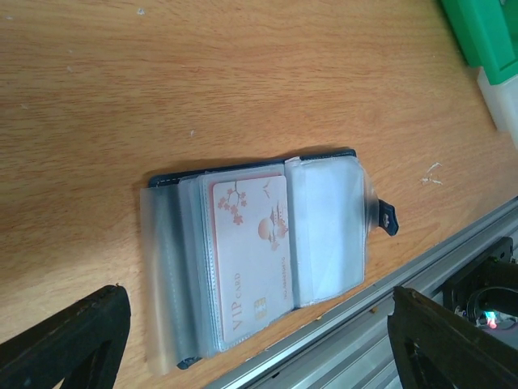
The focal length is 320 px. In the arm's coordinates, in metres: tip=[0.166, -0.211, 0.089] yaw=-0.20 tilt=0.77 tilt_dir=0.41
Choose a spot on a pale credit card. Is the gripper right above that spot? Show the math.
Pale credit card: pixel (251, 241)
Going straight down, the gripper lands at: (162, 254)
Error right in the image ≈ 0.047 m
Error up in the image ≈ 0.003 m
Image right, in the arm's axes = (cos(yaw), sin(yaw)) = (cos(-0.20), sin(-0.20)) = (0.980, -0.199)
Image up, in the arm's axes = (-sin(yaw), cos(yaw)) = (0.199, 0.980)
Move = error right · image right + error up · image up = 0.047 · (0.980, -0.199) + 0.003 · (0.199, 0.980) = (0.047, -0.006) m
New position = tip + move = (0.166, -0.211) + (0.047, -0.006) = (0.213, -0.217) m
Distance to move = √(0.047² + (-0.006)²) = 0.047 m
Lined up (within 0.02 m)? 0.047 ≥ 0.02, so no
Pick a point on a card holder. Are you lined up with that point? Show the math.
Card holder: pixel (223, 279)
Going straight down, the gripper lands at: (162, 254)
Error right in the image ≈ 0.028 m
Error up in the image ≈ -0.015 m
Image right, in the arm's axes = (cos(yaw), sin(yaw)) = (cos(-0.20), sin(-0.20)) = (0.980, -0.199)
Image up, in the arm's axes = (-sin(yaw), cos(yaw)) = (0.199, 0.980)
Move = error right · image right + error up · image up = 0.028 · (0.980, -0.199) + (-0.015) · (0.199, 0.980) = (0.024, -0.020) m
New position = tip + move = (0.166, -0.211) + (0.024, -0.020) = (0.190, -0.231) m
Distance to move = √(0.024² + (-0.020)²) = 0.031 m
Lined up (within 0.02 m)? 0.031 ≥ 0.02, so no
